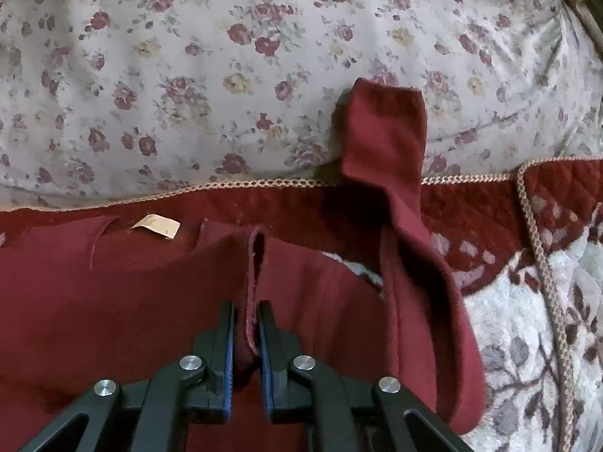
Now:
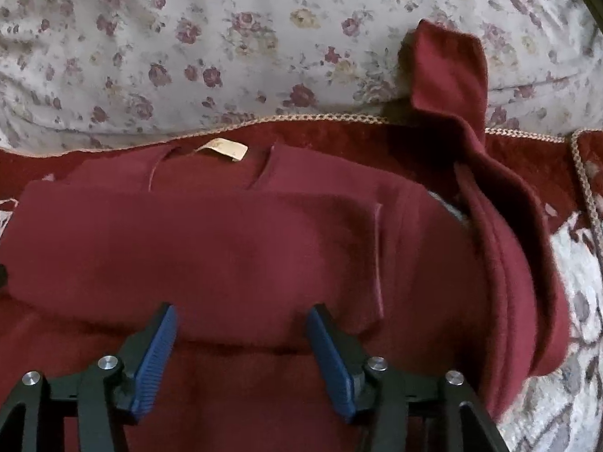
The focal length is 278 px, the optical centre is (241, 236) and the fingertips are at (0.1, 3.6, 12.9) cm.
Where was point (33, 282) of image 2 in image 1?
out of view
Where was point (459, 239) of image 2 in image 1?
[375, 313]
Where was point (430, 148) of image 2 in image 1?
[361, 210]
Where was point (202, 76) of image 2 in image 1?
[138, 144]
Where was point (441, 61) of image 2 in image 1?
[376, 119]
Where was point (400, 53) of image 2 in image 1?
[334, 114]
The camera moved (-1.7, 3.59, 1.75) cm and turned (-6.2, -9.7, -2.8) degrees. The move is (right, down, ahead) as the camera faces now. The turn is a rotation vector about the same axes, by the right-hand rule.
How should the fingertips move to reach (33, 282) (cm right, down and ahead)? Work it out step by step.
In image 1: out of view, so can't triangulate
Estimated depth ≈ 17.3 cm
Right of the camera ≈ -16.5 cm
Down from the camera ≈ 3.7 cm
From the fingertips = (right, down, depth) - fingertips = (-16.5, 3.7, 17.3) - (0.1, 3.6, 12.9) = (-16.6, 0.1, 4.4) cm
Would closing now pinch that exact spot? no
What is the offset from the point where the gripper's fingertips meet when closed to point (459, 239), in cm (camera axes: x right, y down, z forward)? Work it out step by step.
In image 1: (375, 313)
Lens distortion: too large to triangulate
Estimated depth ≈ 12.1 cm
Right of the camera ≈ 12.2 cm
Down from the camera ≈ 0.2 cm
From the fingertips = (right, down, depth) - fingertips = (12.2, 0.2, 12.1) - (0.1, 3.6, 12.9) = (12.1, -3.4, -0.8) cm
Would closing now pinch that exact spot? no
